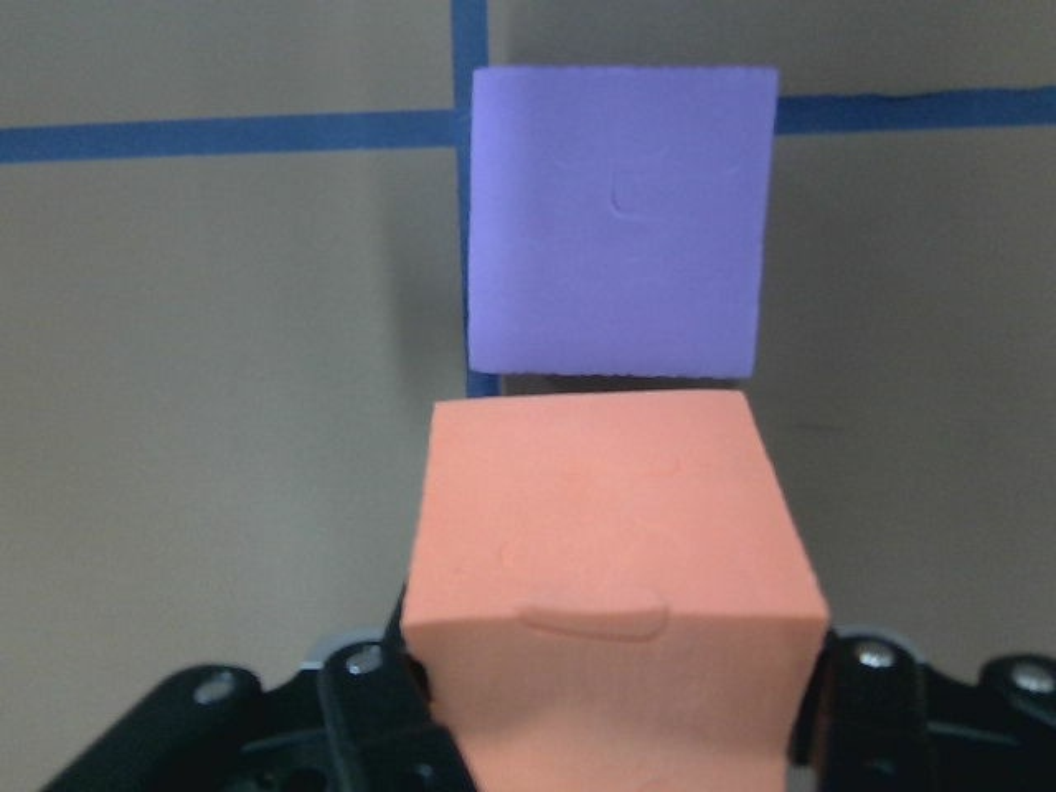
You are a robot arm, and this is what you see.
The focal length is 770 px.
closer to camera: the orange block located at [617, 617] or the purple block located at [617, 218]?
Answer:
the orange block
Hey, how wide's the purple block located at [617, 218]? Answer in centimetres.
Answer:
5.8cm
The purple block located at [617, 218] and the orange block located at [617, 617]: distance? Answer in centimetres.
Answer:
8.0cm
